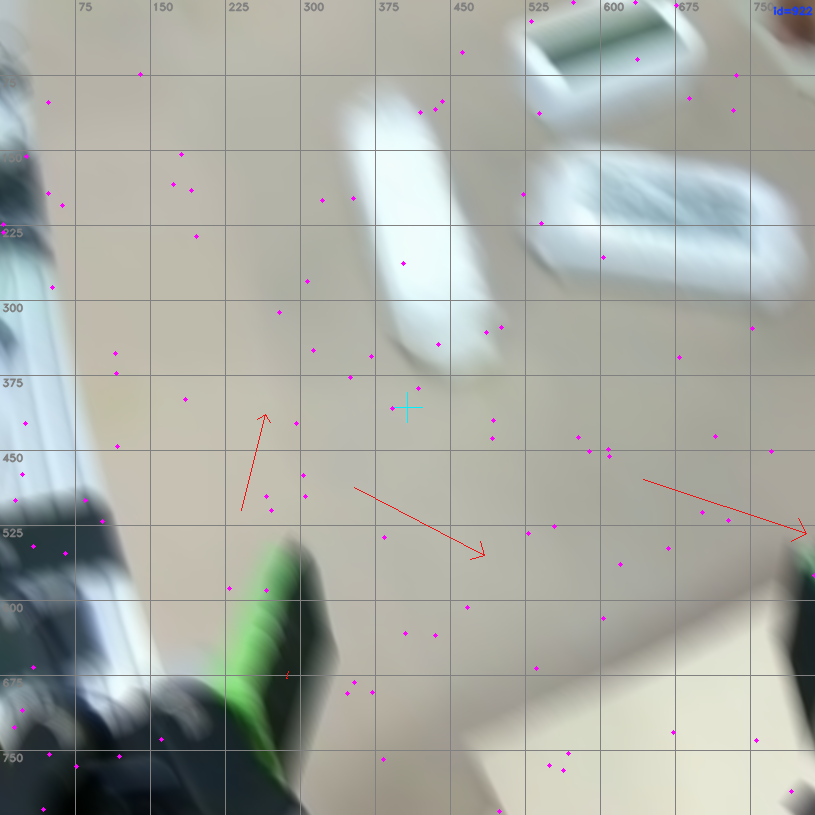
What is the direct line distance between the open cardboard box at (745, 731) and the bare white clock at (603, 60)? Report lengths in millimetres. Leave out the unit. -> 462
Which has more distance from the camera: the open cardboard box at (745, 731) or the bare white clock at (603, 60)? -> bare white clock
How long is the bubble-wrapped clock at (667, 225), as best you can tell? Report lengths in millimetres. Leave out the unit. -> 176
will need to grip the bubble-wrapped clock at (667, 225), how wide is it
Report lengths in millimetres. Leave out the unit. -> 81
